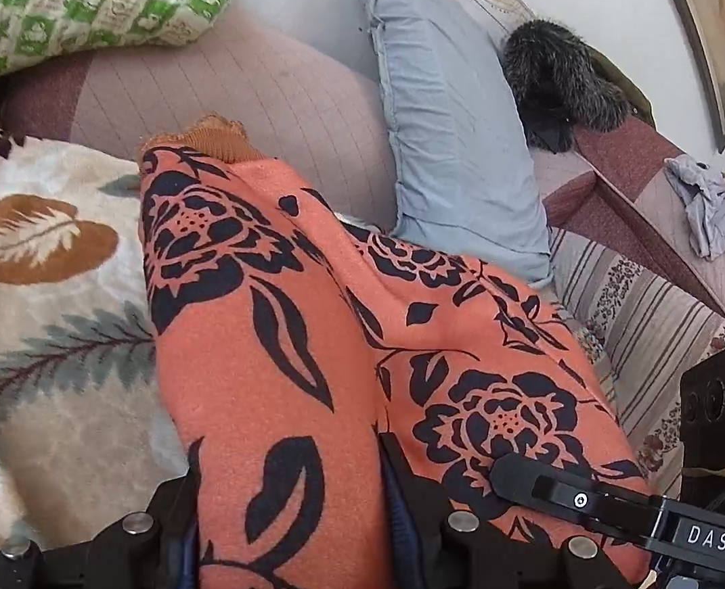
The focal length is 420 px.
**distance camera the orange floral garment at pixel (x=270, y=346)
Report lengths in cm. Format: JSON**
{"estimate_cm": 9.7}

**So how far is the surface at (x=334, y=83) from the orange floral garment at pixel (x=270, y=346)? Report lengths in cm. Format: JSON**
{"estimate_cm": 54.9}

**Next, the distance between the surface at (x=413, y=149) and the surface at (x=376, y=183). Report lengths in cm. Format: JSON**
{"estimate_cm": 8.3}

